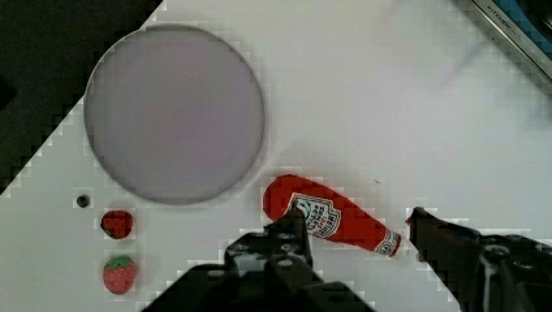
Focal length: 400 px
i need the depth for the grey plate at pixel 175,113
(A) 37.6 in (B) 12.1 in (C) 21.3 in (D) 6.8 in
C
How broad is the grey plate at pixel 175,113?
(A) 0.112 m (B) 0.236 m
B
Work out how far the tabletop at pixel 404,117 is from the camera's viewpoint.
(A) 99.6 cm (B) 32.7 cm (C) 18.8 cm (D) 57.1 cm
D
